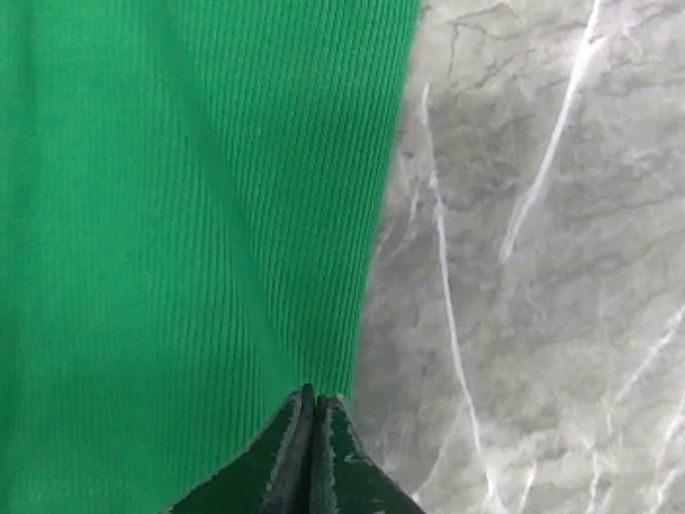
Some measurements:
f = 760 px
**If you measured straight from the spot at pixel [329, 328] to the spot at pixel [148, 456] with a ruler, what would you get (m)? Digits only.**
0.051

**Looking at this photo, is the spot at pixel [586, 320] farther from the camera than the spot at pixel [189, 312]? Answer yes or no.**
Yes

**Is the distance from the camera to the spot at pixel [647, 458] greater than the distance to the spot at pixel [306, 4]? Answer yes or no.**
Yes

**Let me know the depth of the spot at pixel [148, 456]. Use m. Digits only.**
0.166

